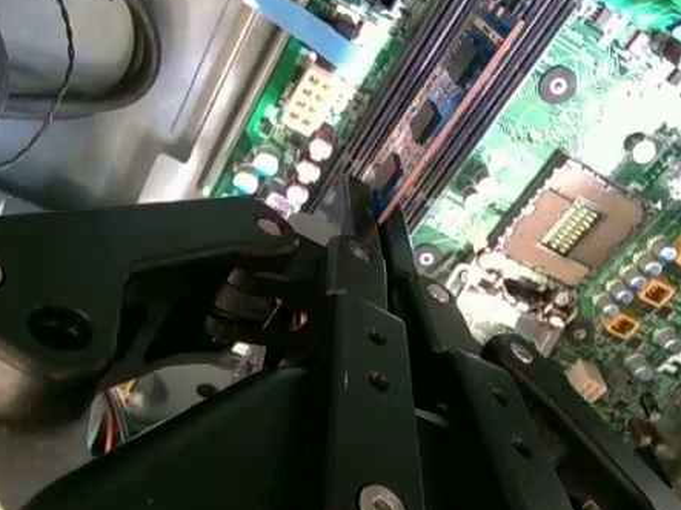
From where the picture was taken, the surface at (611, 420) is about 27.6 centimetres away.
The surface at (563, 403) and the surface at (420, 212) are 11.0 centimetres apart.
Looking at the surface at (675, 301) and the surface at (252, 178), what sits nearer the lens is the surface at (252, 178).
